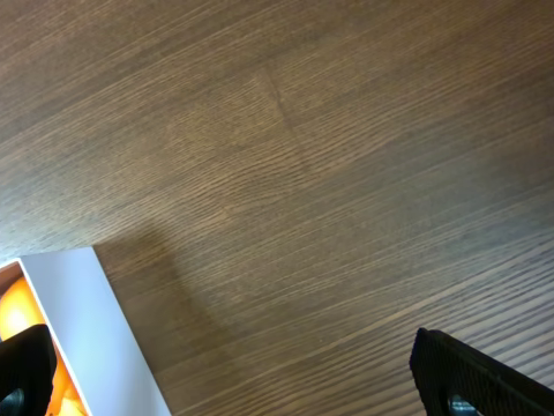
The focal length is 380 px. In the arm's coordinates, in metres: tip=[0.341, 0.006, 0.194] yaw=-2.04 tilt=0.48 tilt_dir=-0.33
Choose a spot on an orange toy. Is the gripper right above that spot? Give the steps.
Orange toy: pixel (19, 316)
Where the gripper would land: (262, 262)
Offset right in the picture ≈ -0.164 m
Offset up in the picture ≈ -0.033 m
Picture right, in the arm's axes = (cos(yaw), sin(yaw)) = (cos(-2.04), sin(-2.04)) = (-0.452, -0.892)
Picture up, in the arm's axes = (-sin(yaw), cos(yaw)) = (0.892, -0.452)
Move = offset right · picture right + offset up · picture up = -0.164 · (-0.452, -0.892) + (-0.033) · (0.892, -0.452) = (0.045, 0.161) m
New position = tip + move = (0.341, 0.006) + (0.045, 0.161) = (0.386, 0.167) m
Distance to move = √(0.045² + 0.161²) = 0.167 m
Lined up (within 0.02 m)? 0.167 ≥ 0.02, so no
